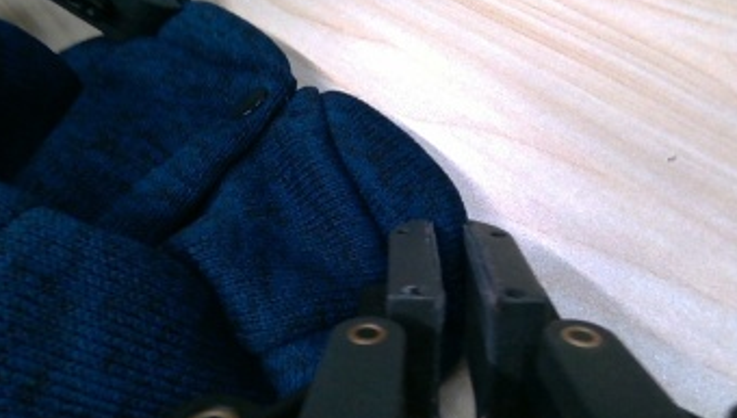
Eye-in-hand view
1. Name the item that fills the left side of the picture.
dark blue knitted garment
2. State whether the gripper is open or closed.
The gripper is nearly closed, with only a narrow gap between its fingers.
3. I need to know which is nearer the camera, the point at [449, 230] or the spot at pixel [529, 380].
The spot at pixel [529, 380]
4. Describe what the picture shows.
A black gripper is positioned at the edge of a crumpled dark blue knitted garment lying on a light wood-grain surface.
5. Can you tell me which is farther away, the spot at pixel [443, 226] or the spot at pixel [497, 284]?
The spot at pixel [443, 226]
6. If you measured straight from the spot at pixel [586, 18] to the point at [449, 230] with a ruler, what would you get?
9.4 cm
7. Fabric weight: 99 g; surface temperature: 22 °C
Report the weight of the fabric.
The fabric weighs 99 g.
